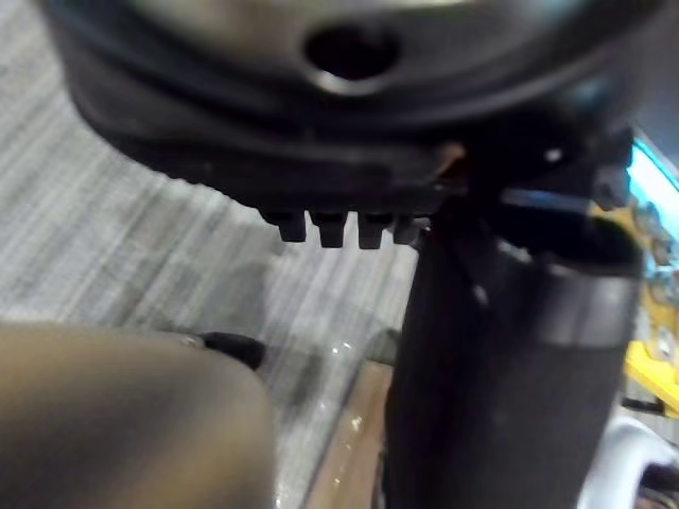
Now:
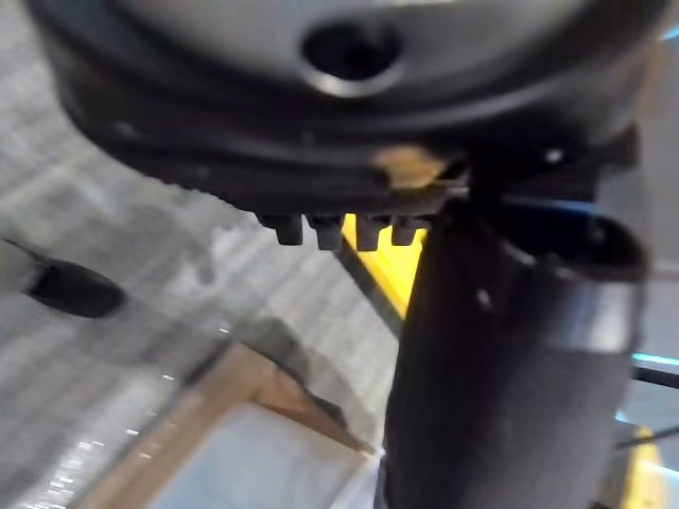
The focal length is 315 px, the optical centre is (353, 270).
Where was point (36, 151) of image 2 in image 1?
[154, 249]
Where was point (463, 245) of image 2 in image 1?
on the gripper
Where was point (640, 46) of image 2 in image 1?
on the gripper
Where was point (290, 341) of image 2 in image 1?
hidden
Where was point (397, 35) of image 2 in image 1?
on the gripper
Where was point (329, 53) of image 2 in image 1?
on the gripper
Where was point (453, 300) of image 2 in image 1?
on the gripper
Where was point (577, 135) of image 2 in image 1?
on the gripper
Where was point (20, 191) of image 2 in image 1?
[158, 289]
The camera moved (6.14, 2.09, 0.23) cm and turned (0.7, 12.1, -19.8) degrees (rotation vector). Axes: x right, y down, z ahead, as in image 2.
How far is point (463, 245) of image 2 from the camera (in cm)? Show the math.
Match in image 1: it moves with the camera, so can't triangulate
Depth by eye ≈ 5.3 cm
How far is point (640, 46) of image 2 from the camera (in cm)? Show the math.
Match in image 1: it moves with the camera, so can't triangulate
Depth by eye ≈ 3.9 cm
